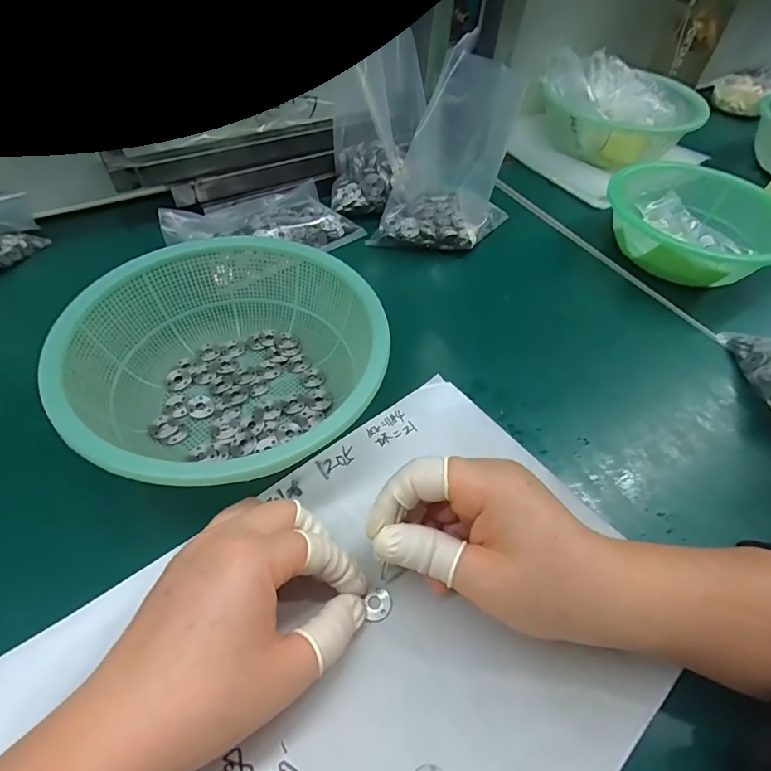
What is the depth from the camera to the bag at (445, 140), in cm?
46.2
